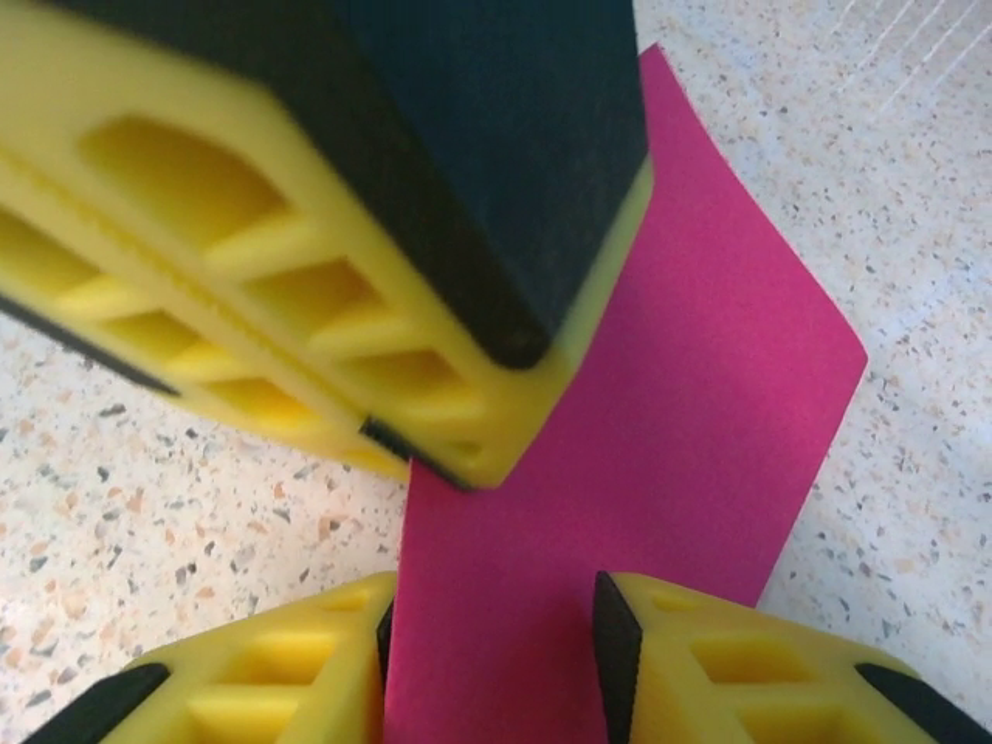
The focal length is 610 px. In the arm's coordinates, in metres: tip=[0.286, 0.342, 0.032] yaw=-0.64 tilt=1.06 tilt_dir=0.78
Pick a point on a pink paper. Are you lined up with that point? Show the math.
Pink paper: pixel (670, 468)
Spot straight below the gripper: (507, 603)
Error right in the picture ~ 0.036 m
Error up in the picture ~ 0.029 m
Picture right, in the arm's axes = (cos(yaw), sin(yaw)) = (cos(-0.64), sin(-0.64)) = (0.802, -0.597)
Picture up, in the arm's axes = (-sin(yaw), cos(yaw)) = (0.597, 0.802)
Move = error right * picture right + error up * picture up = 0.036 * (0.802, -0.597) + 0.029 * (0.597, 0.802) = (0.046, 0.002) m
Target = tip + move = (0.286, 0.342) + (0.046, 0.002) = (0.332, 0.344) m
Length of the move = sqrt(0.046**2 + 0.002**2) = 0.046 m
Lined up (within 0.02 m)? 0.046 >= 0.02, so no
